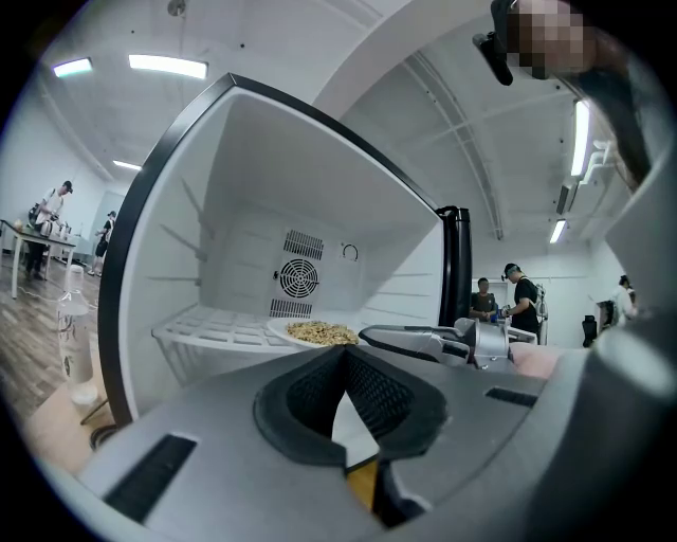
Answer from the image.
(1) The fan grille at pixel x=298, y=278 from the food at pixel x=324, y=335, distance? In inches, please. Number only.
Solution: 6.8
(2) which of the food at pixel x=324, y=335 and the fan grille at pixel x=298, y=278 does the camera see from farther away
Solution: fan grille
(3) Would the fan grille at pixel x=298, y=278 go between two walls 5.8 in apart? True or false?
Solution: true
